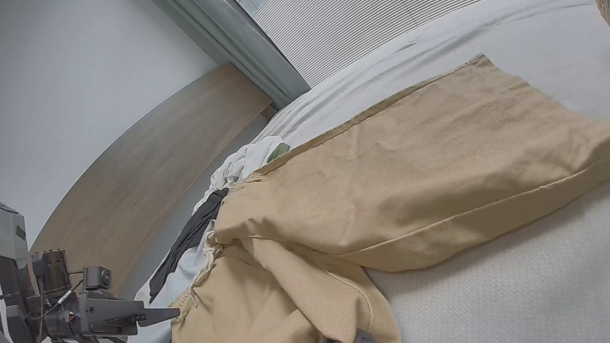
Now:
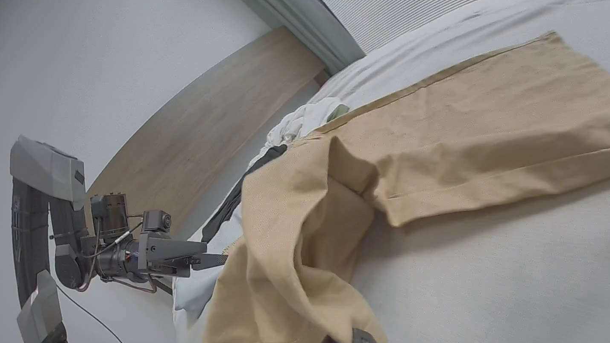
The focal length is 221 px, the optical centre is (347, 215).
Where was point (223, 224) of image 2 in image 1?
[169, 276]
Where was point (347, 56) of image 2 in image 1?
[293, 91]
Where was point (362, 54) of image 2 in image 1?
[307, 88]
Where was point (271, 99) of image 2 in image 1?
[218, 137]
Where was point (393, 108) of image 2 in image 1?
[328, 147]
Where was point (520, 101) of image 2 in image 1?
[447, 133]
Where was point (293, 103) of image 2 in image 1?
[239, 141]
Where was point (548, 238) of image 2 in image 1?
[477, 292]
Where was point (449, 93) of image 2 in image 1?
[379, 130]
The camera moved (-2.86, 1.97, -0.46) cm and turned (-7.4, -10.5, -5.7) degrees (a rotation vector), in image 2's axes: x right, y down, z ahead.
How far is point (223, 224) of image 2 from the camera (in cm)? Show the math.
In image 1: (169, 276)
Lens distortion: too large to triangulate
Estimated depth ≈ 46.0 cm
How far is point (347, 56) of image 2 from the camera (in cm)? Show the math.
In image 1: (293, 91)
Lens distortion: too large to triangulate
Estimated depth ≈ 113.0 cm
